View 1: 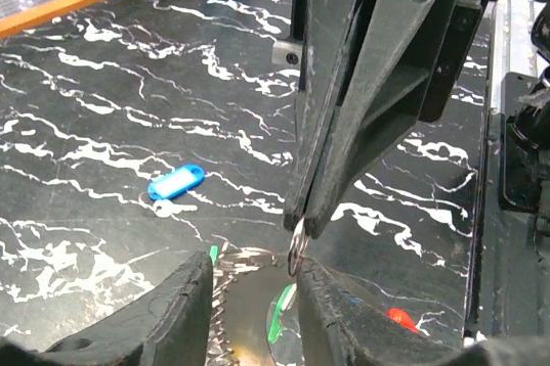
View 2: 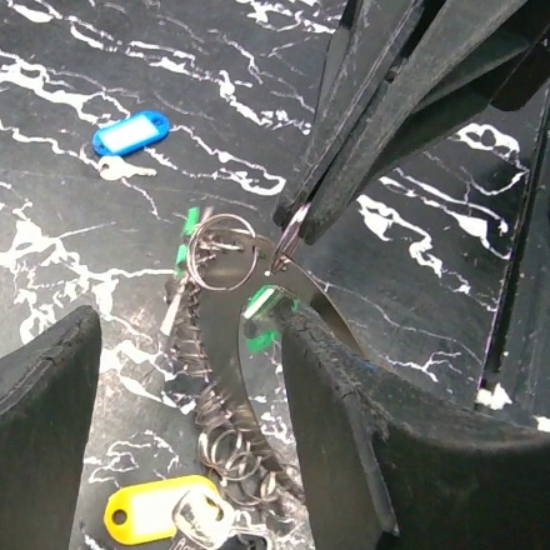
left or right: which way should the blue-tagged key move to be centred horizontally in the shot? right
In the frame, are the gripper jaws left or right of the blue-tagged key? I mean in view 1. right
